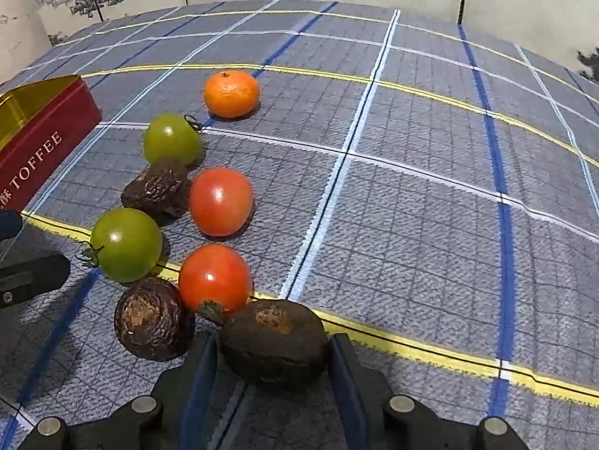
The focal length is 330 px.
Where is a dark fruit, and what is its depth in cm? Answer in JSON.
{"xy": [271, 342], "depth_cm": 10.4}
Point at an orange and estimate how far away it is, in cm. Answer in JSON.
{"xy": [233, 94], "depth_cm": 20.5}
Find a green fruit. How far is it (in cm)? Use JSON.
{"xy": [170, 137], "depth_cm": 17.5}
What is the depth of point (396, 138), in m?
0.199
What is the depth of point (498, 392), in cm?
10.8
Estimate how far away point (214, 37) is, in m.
0.342
